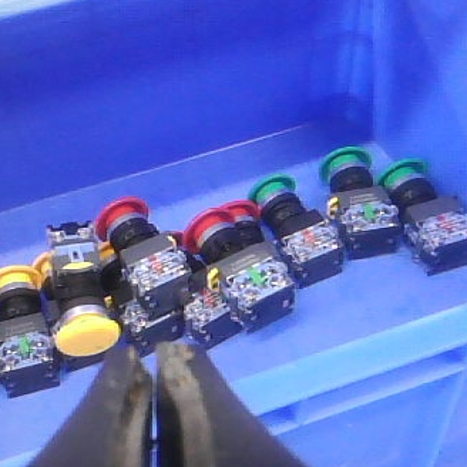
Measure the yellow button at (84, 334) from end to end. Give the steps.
Physical size ~ 3.7 cm
Opposite edges: (57, 344), (117, 324)
Size in pixels = sqrt((117 - 57)**2 + (344 - 324)**2) = 63 px
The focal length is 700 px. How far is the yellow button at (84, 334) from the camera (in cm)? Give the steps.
Depth = focal length * physical size / size in pixels = 700 * 3.7 / 63 = 41.1 cm
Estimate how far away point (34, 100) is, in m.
0.484
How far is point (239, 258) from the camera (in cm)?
41.6
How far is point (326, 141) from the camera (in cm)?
56.0
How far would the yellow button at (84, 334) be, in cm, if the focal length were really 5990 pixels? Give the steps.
Depth = focal length * physical size / size in pixels = 5990 * 3.7 / 63 = 351.8 cm
